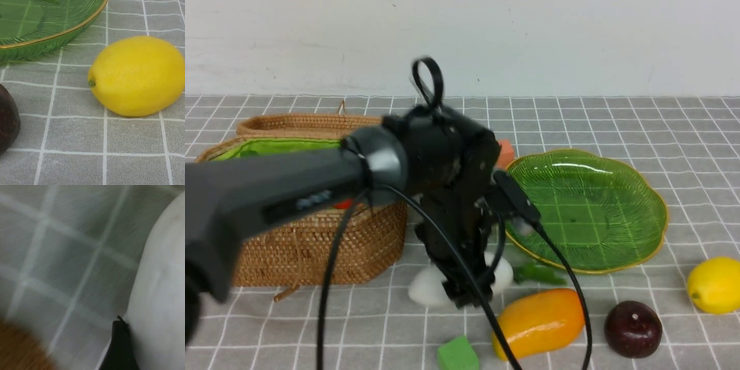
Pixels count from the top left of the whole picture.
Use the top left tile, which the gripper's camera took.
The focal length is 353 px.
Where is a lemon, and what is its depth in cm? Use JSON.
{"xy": [139, 75], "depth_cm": 27.1}
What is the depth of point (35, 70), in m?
0.351
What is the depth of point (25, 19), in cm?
42.1
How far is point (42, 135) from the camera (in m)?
0.288
